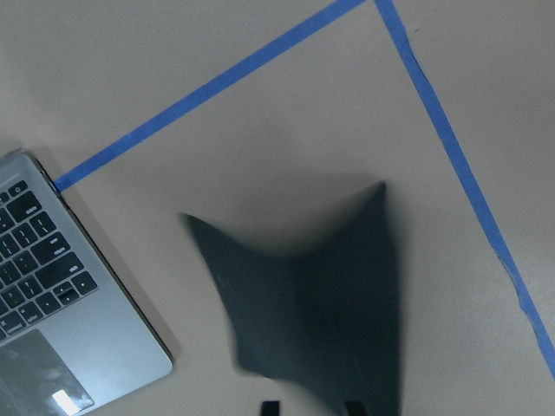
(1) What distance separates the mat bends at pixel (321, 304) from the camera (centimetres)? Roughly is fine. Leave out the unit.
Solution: 32
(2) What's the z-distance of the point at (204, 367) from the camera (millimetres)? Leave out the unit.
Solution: 342
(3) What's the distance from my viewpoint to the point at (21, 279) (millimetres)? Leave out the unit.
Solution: 328
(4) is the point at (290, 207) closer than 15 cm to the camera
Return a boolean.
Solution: false
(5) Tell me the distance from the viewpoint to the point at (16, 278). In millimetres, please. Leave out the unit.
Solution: 327
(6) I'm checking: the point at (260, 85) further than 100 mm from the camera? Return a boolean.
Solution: true
